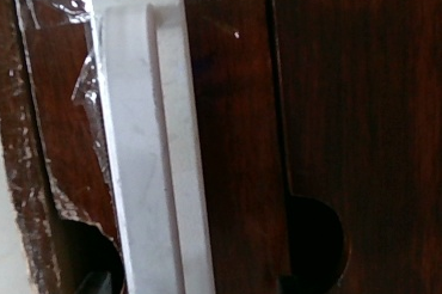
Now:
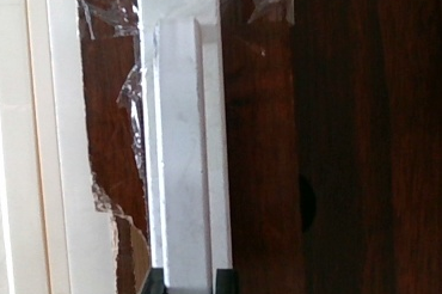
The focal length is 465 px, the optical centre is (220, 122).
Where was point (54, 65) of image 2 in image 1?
out of view
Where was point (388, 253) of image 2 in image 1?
out of view
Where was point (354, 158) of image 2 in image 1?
[412, 174]
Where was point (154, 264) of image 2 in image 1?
moved
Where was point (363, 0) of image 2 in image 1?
out of view
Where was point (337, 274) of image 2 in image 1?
out of view
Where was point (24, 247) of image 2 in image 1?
out of view
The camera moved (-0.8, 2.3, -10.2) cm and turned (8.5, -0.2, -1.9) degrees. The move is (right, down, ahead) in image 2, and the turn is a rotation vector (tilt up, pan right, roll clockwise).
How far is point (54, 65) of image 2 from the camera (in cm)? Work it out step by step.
Match in image 1: out of view, so can't triangulate
Depth ≈ 26.4 cm
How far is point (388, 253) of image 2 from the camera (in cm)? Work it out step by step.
Match in image 1: out of view, so can't triangulate
Depth ≈ 25.7 cm
